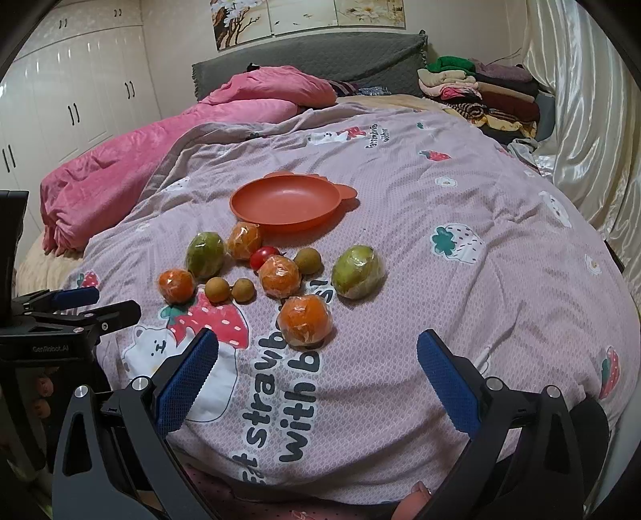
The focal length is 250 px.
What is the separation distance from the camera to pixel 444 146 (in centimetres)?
46.7

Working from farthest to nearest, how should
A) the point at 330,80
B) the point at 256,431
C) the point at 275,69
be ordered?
the point at 330,80 > the point at 275,69 > the point at 256,431

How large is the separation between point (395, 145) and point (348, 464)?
0.552 m

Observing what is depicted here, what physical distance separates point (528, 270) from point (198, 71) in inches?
106.72

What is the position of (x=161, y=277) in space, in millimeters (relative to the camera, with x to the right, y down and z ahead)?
(-166, 14, 224)

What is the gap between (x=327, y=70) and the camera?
1.576 m

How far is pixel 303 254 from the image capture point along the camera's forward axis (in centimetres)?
23.5

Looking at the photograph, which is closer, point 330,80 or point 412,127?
point 412,127

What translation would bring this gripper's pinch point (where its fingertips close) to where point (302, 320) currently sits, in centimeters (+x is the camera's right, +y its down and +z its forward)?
(-1.2, 0.4, 4.3)

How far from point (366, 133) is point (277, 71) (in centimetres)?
66.4

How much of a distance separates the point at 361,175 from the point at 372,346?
28.7 centimetres

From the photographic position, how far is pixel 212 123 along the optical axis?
49.7cm

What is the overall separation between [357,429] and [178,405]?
0.126 meters

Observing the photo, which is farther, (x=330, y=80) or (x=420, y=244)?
(x=330, y=80)

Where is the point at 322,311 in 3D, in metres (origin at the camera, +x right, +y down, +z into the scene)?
(0.004, 0.035, 0.179)

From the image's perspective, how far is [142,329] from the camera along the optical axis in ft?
0.695

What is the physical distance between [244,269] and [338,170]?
9.32 inches

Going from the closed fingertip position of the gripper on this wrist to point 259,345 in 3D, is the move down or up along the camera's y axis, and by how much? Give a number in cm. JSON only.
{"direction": "down", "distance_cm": 3.0}

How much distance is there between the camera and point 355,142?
1.669 feet

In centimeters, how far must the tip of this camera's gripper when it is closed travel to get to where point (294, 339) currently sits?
5.3

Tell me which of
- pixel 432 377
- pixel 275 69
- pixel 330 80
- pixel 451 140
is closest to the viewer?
pixel 432 377

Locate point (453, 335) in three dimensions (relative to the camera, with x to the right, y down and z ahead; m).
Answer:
(0.103, 0.054, 0.161)

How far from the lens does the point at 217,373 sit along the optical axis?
0.173 m

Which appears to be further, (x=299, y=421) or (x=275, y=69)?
(x=275, y=69)

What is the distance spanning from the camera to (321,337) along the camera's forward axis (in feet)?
0.580

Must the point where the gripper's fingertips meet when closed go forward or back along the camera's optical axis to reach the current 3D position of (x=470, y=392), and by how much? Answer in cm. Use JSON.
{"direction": "back", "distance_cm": 6.9}

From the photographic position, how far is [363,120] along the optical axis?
0.676 m
